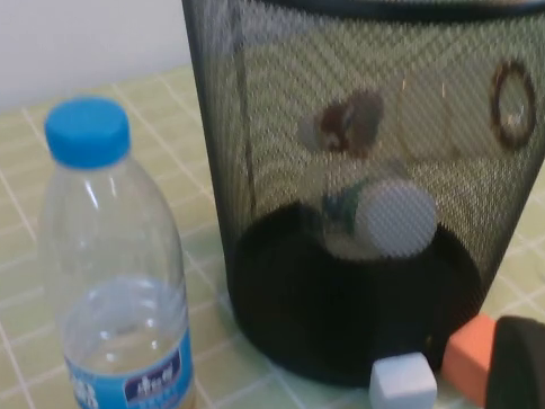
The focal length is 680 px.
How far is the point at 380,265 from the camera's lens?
357mm

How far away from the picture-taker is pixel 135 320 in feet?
1.015

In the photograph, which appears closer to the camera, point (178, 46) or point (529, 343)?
point (529, 343)

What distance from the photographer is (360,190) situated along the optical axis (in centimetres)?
31.9

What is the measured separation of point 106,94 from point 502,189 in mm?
508

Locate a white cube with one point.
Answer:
[400,391]

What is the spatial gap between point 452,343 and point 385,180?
13.8 centimetres

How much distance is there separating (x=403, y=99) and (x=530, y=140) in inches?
3.13

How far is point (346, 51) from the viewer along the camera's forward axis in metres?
0.268

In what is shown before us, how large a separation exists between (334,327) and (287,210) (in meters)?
0.088

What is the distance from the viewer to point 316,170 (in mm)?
318

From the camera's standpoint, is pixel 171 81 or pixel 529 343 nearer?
pixel 529 343

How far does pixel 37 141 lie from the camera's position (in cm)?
66.7

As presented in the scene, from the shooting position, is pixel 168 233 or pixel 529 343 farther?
pixel 168 233

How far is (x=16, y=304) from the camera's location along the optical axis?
0.501m

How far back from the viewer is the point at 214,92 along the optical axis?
13.02 inches

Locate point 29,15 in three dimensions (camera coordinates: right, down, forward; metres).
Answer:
(-0.237, -0.185, 0.681)

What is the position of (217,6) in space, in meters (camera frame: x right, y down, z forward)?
(-0.023, -0.083, 0.287)
